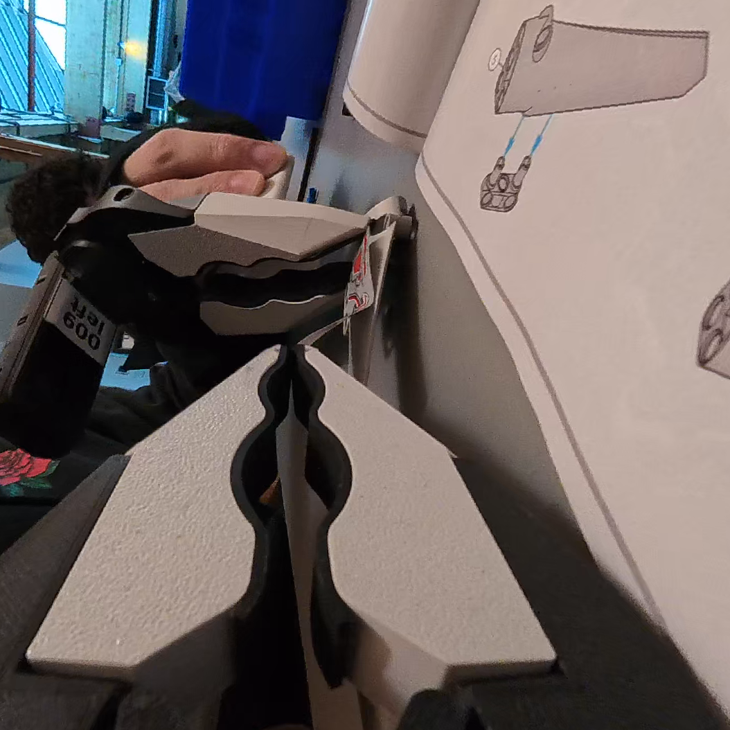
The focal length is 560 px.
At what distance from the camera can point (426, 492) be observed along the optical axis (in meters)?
0.088

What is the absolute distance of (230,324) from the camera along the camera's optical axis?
0.256m

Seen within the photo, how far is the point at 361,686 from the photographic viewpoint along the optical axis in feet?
0.241

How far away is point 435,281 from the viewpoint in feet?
0.552

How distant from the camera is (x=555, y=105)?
12.1 cm

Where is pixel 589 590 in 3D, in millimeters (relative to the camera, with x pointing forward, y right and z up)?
(75, 28, -30)

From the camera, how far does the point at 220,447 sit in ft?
0.306

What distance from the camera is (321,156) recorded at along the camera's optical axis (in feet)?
1.320

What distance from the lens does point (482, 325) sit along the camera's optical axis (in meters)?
0.138

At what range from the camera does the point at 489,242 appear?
5.39 inches
